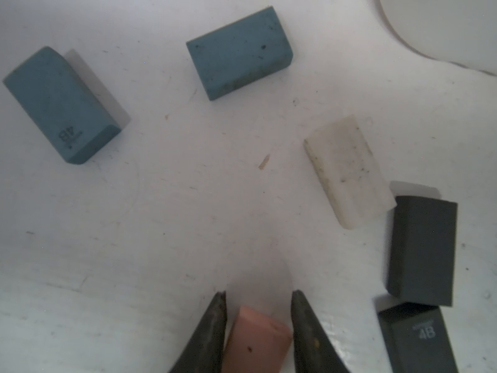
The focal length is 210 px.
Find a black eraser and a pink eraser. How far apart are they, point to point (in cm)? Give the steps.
Black eraser: pixel (425, 218), depth ~ 9.4 cm
Pink eraser: pixel (259, 341), depth ~ 8.6 cm
Gap in the image plane ~ 8.7 cm
Depth gap = 9.4 - 8.6 = 0.8 cm
Distance = sqrt(gap in the image plane**2 + depth gap**2) = sqrt(8.7**2 + 0.8**2) = 8.7 cm
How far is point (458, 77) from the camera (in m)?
0.106
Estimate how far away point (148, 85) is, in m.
0.101
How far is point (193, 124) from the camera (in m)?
0.101
